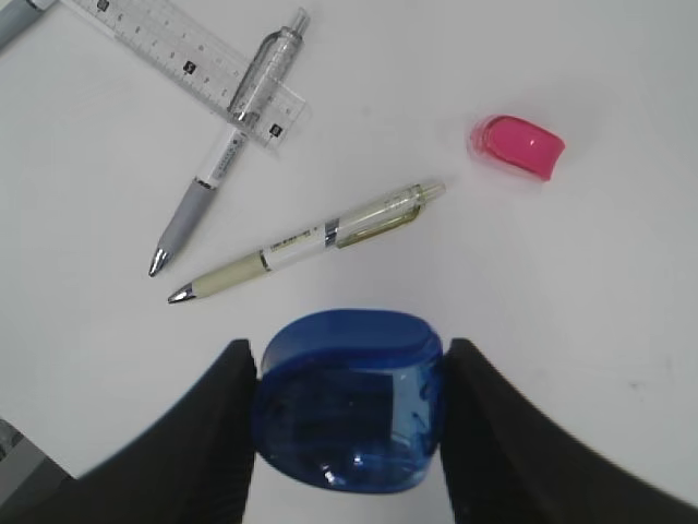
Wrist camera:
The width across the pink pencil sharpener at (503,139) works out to 1.9 centimetres.
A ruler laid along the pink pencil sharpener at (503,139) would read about 4.0 centimetres.
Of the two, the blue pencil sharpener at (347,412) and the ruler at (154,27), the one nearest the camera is the blue pencil sharpener.
